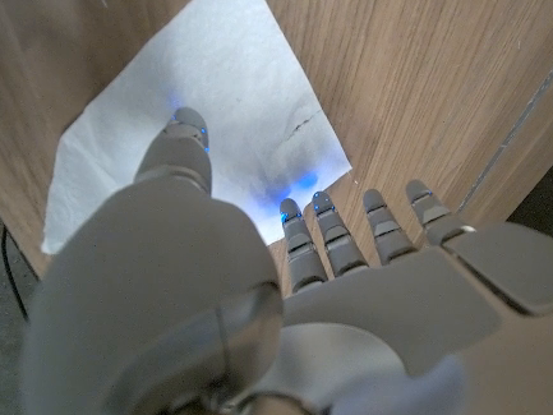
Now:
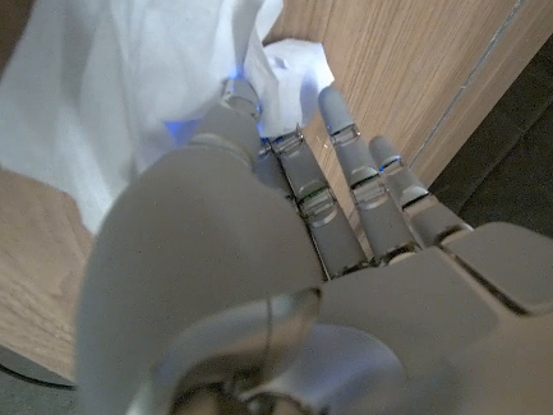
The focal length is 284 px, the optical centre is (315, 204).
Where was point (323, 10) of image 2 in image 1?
[354, 56]
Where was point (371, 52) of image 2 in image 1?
[398, 97]
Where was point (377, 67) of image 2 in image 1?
[405, 111]
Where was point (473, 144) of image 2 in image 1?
[524, 212]
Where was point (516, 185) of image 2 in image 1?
out of view
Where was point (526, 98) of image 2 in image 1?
out of view
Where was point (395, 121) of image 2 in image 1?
[428, 169]
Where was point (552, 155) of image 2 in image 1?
out of view
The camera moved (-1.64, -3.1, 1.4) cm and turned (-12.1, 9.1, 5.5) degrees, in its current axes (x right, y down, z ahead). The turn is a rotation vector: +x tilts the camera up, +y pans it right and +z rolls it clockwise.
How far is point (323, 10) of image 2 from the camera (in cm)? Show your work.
In image 1: (354, 56)
Lens distortion: small, but non-square pixels can throw off triangulation
Depth by eye ≈ 14.1 cm
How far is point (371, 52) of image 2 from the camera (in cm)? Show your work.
In image 1: (398, 97)
Lens distortion: small, but non-square pixels can throw off triangulation
Depth by eye ≈ 18.9 cm
